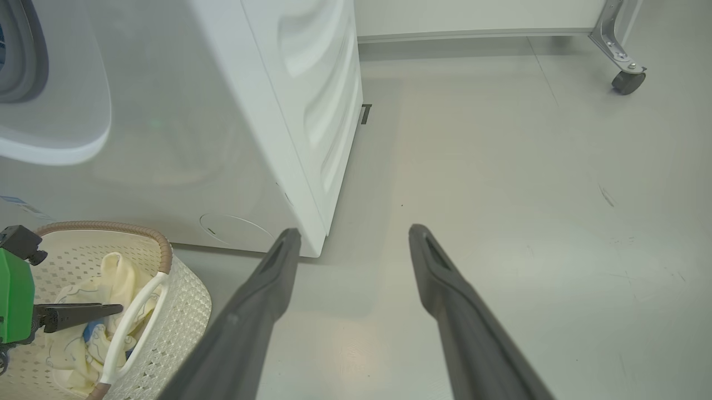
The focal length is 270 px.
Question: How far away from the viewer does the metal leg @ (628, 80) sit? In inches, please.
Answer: That's 22.7 inches.

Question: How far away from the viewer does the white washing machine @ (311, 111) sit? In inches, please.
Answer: That's 13.1 inches.

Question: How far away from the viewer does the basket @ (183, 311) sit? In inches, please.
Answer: That's 13.1 inches.

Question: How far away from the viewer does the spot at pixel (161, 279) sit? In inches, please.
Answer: That's 11.5 inches.

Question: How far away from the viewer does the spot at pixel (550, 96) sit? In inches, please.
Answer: That's 24.5 inches.

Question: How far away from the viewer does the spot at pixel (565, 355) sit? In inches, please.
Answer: That's 12.8 inches.

